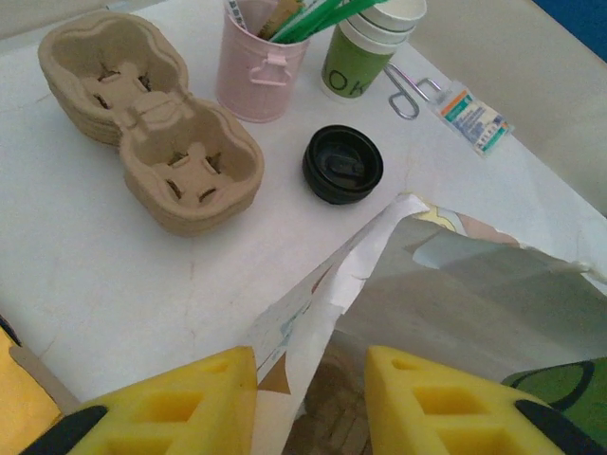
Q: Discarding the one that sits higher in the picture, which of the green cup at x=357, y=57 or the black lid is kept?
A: the black lid
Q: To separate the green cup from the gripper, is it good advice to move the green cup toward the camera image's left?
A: no
